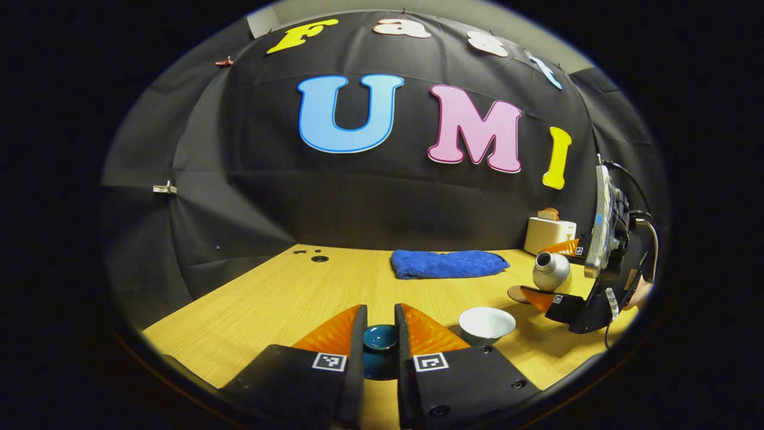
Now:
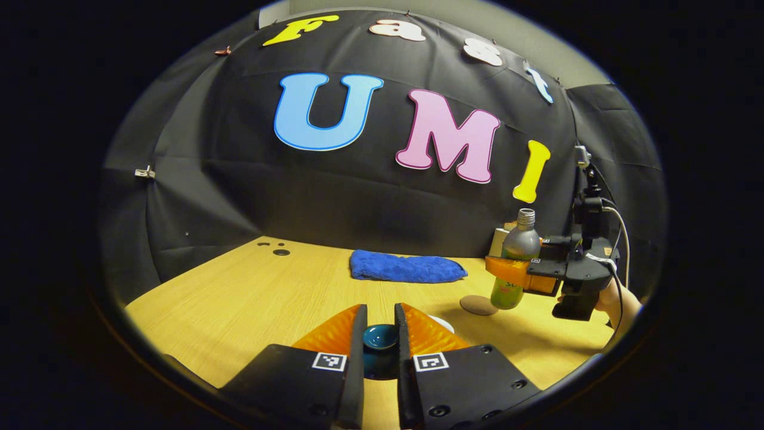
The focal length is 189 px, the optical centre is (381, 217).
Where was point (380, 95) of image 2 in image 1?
[402, 93]
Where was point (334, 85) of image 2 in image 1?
[354, 86]
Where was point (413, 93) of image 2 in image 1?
[434, 89]
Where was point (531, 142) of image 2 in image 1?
[552, 128]
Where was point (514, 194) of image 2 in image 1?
[544, 182]
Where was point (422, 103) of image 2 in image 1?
[445, 97]
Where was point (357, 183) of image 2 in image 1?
[392, 182]
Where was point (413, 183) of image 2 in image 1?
[447, 178]
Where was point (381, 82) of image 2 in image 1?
[400, 80]
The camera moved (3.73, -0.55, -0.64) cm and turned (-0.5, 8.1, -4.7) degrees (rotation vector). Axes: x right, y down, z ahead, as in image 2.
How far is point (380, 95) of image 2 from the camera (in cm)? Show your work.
In image 1: (402, 93)
Lens distortion: too large to triangulate
Depth by eye ~ 48.5 cm
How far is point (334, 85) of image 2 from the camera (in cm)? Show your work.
In image 1: (354, 86)
Lens distortion: too large to triangulate
Depth by eye ~ 44.2 cm
